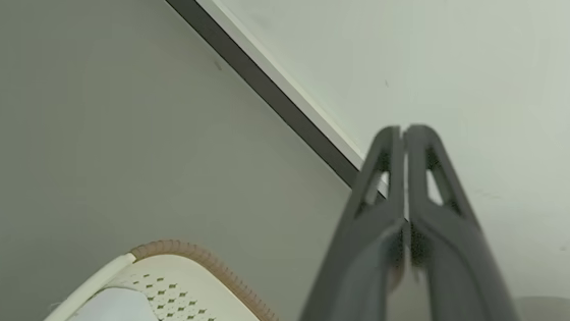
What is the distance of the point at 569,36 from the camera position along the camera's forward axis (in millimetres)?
631

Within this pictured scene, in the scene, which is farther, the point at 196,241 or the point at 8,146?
the point at 196,241

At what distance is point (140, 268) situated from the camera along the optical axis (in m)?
0.469

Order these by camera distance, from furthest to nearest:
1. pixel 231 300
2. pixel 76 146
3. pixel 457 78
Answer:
pixel 457 78 → pixel 76 146 → pixel 231 300

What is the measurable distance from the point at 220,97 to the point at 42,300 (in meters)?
0.377

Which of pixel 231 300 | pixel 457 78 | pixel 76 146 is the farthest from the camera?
pixel 457 78

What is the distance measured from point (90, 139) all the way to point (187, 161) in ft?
0.416

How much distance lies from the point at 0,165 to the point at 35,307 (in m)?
0.141

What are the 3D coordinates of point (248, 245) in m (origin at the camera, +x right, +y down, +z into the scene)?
(-0.044, 0.113, 0.718)

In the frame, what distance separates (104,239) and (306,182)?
1.154 feet

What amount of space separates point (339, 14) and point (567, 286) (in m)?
0.706

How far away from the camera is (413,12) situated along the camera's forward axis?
0.687 m

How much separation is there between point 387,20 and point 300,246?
364 mm

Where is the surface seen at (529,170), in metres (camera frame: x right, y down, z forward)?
(0.415, 0.022, 0.793)

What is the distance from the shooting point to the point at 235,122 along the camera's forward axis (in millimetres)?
800

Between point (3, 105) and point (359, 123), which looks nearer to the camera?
point (3, 105)

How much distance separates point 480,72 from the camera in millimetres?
712

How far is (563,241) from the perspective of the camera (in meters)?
0.865

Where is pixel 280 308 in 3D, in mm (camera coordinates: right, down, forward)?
(-2, 197, 708)

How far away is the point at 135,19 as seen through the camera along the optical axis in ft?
2.443

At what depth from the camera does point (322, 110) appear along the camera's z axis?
2.772 feet

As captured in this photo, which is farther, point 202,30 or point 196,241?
point 202,30

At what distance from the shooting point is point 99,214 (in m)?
0.596
